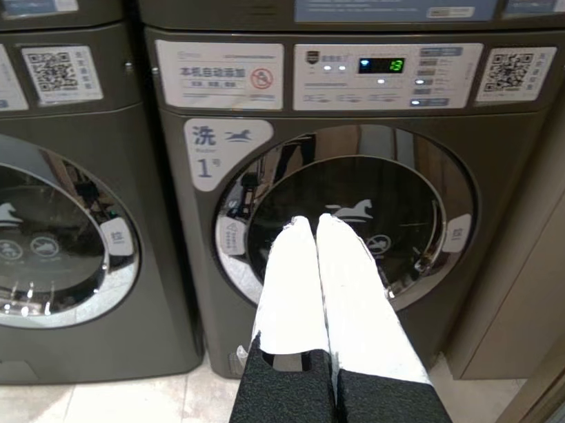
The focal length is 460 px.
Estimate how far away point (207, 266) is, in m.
1.006
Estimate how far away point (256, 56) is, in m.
0.670
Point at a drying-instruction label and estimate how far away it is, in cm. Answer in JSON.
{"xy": [216, 74], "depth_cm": 69.3}
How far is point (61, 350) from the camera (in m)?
1.205
